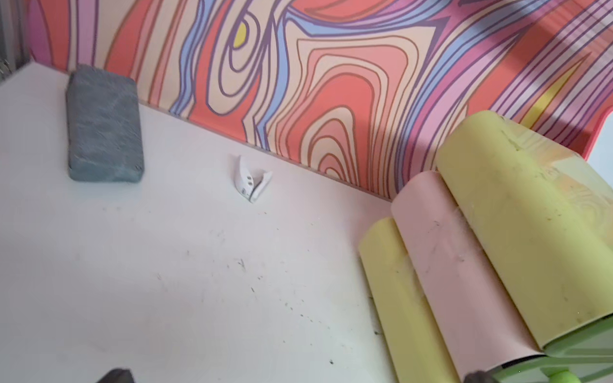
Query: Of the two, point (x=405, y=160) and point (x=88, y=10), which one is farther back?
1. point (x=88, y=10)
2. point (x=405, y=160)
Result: 2.
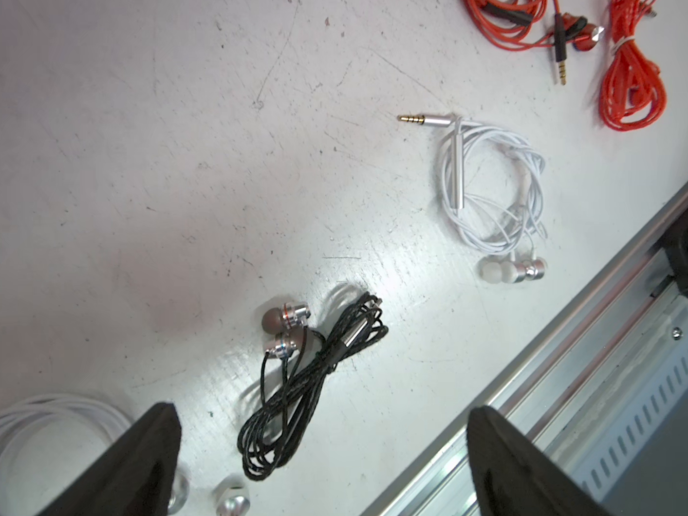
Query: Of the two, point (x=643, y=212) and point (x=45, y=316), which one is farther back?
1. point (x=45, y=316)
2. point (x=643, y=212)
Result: 2.
